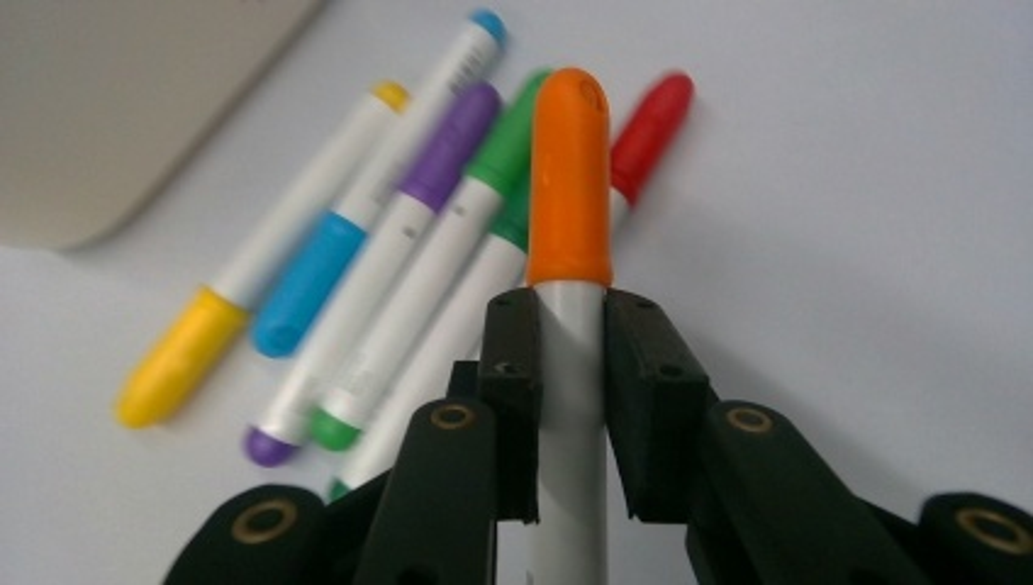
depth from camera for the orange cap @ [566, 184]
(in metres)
About 0.105 metres.
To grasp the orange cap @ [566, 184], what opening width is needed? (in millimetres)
That'd be about 16 millimetres.
